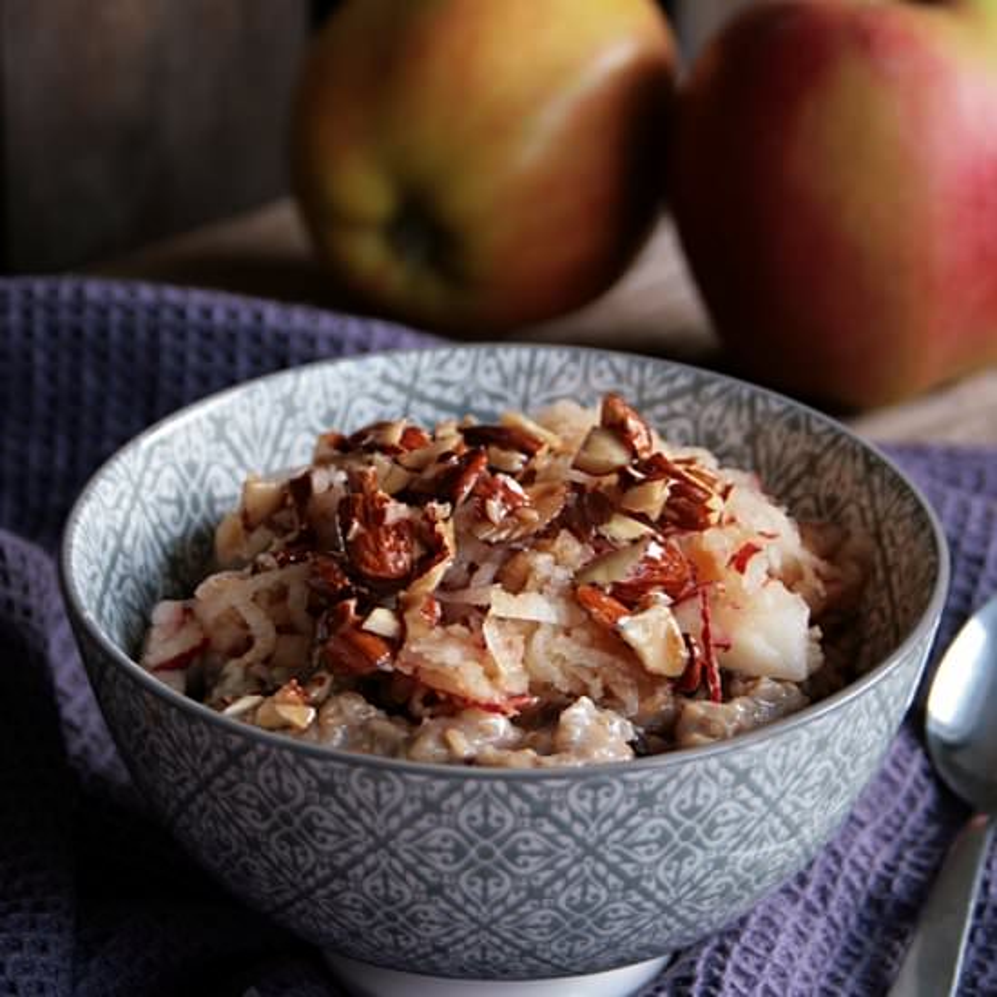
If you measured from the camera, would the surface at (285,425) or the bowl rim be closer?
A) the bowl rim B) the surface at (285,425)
A) the bowl rim
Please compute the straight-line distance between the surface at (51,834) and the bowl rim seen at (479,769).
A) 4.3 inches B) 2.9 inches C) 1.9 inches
A) 4.3 inches
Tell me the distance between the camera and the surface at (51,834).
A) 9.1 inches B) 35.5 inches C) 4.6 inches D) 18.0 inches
D) 18.0 inches
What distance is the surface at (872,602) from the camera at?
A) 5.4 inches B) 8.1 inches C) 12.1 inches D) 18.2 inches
D) 18.2 inches
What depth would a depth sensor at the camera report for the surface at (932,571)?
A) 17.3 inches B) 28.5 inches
A) 17.3 inches
